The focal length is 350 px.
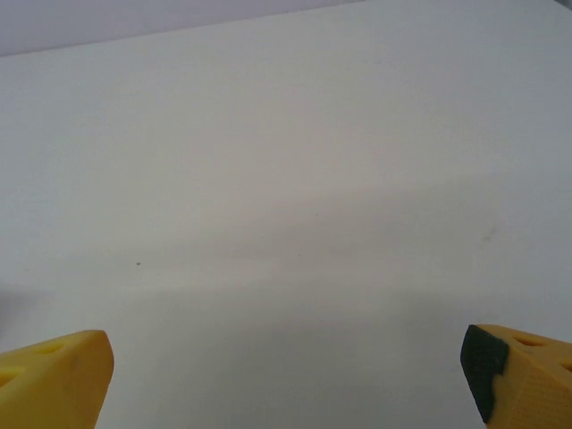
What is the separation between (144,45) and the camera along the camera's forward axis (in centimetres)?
38.7

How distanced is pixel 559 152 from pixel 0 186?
1.206ft

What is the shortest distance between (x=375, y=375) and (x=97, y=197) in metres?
0.20

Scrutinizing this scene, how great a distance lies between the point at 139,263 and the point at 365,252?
12.0cm

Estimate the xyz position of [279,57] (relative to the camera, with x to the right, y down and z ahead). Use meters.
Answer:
(-0.008, -0.147, 0.328)

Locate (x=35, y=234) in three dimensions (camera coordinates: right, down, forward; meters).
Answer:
(-0.153, 0.012, 0.209)

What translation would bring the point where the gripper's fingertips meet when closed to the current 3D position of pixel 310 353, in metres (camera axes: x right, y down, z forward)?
(0.009, 0.023, 0.053)

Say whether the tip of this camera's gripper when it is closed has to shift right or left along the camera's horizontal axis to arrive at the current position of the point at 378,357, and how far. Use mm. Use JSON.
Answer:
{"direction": "right", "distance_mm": 36}

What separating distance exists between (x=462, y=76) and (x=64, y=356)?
1.004ft

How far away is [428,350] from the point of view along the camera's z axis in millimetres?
142

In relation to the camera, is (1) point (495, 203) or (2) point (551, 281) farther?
(1) point (495, 203)

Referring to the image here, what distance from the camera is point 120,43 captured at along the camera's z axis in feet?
1.31

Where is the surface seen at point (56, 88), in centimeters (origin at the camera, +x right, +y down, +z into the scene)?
(-22.5, -12.3, 33.7)

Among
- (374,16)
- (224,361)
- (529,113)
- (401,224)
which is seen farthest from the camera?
(374,16)

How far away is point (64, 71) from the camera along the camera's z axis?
36.3 centimetres

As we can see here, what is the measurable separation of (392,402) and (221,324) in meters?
0.08

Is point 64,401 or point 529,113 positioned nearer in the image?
point 64,401

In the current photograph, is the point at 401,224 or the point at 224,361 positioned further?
the point at 401,224

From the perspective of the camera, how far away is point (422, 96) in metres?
0.26

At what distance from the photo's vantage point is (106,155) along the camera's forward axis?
25.4cm

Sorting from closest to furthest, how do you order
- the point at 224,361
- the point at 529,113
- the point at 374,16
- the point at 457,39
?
1. the point at 224,361
2. the point at 529,113
3. the point at 457,39
4. the point at 374,16

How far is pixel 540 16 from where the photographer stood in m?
0.33

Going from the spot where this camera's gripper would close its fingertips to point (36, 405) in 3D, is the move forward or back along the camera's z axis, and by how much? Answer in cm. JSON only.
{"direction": "back", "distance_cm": 2.6}

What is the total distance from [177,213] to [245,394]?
0.11 meters

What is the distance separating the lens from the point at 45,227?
212mm

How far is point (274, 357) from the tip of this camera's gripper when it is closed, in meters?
0.06

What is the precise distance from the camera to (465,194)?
19.4cm
